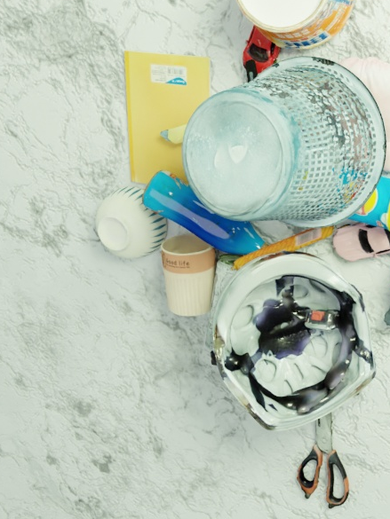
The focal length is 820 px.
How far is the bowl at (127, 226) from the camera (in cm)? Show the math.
Endpoints: (109, 194), (148, 254)
Actual size ≈ 11.4 cm
Apparent size = √((148 - 109)² + (254 - 194)²) = 72 px
Depth = focal length × actual size / apparent size = 820 × 11.4 / 72 = 129.8 cm
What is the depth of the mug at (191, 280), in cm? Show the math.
Endpoints: (187, 233), (192, 316)
Actual size ≈ 13.0 cm
Apparent size = √((192 - 187)² + (316 - 233)²) = 83 px
Depth = focal length × actual size / apparent size = 820 × 13.0 / 83 = 128.4 cm
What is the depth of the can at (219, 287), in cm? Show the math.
Endpoints: (222, 253), (211, 332)
Actual size ≈ 12.2 cm
Apparent size = √((222 - 211)² + (332 - 253)²) = 80 px
Depth = focal length × actual size / apparent size = 820 × 12.2 / 80 = 125.0 cm
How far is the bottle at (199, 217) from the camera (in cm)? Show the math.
Endpoints: (148, 184), (256, 250)
Actual size ≈ 19.0 cm
Apparent size = √((256 - 148)² + (250 - 184)²) = 127 px
Depth = focal length × actual size / apparent size = 820 × 19.0 / 127 = 122.7 cm
